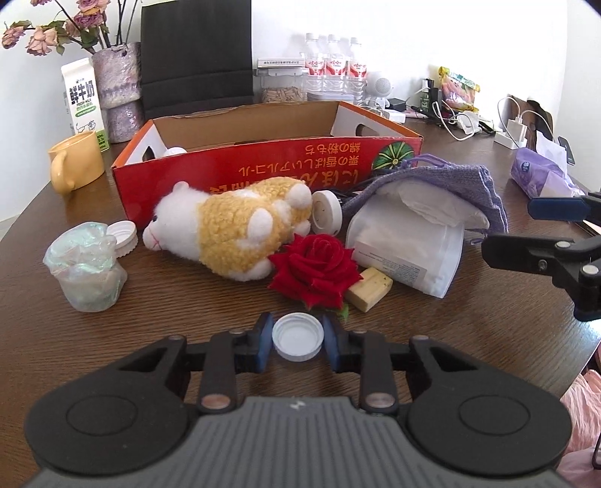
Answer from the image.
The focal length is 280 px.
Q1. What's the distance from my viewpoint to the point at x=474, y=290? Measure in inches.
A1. 7.7 in

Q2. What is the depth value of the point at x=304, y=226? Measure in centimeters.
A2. 22.2 cm

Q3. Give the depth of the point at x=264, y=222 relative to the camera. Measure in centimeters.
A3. 17.5 cm

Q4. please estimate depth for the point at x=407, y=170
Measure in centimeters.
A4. 17.8 cm

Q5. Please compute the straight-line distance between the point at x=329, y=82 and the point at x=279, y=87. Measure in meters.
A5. 0.157 m

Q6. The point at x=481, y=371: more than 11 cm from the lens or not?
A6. no

